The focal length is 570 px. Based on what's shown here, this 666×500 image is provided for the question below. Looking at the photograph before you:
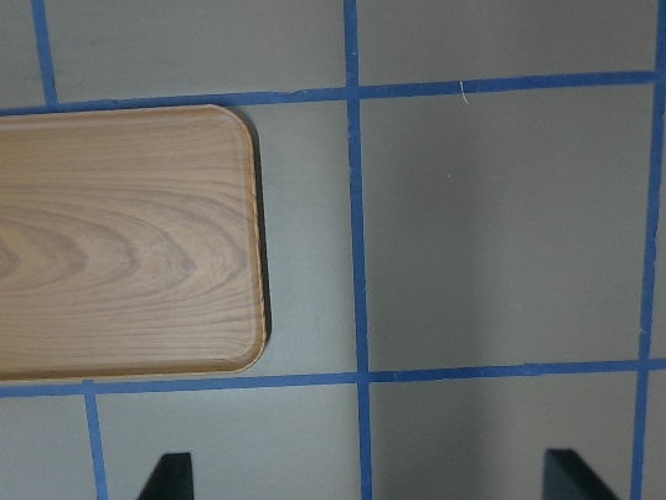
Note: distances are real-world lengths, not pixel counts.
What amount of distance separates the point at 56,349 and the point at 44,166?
0.513 ft

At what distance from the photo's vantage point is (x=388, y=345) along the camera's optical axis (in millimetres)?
493

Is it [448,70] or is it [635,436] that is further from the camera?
[635,436]

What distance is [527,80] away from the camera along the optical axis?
45.4 cm

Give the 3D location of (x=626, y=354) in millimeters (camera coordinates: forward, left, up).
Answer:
(494, -251, -89)

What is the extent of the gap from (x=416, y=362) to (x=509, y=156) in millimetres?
188

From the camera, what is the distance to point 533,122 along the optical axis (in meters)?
0.460

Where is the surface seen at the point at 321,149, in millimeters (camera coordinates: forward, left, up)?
(463, 9, 81)

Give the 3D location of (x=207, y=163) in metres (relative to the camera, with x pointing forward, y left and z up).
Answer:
(0.463, 0.101, 0.070)

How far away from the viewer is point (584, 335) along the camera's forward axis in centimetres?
49.1

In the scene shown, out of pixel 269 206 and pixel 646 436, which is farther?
pixel 646 436

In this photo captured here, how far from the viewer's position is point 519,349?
493 mm

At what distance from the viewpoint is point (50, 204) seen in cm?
46.9

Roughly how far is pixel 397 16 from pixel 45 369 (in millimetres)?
417

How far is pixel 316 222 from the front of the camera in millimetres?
474

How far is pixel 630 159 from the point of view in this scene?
46.5 centimetres

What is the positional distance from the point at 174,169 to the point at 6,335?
0.685ft

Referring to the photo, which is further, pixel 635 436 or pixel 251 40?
pixel 635 436

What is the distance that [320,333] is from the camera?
0.491 meters

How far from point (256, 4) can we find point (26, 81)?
7.61 inches

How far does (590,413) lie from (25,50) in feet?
1.836
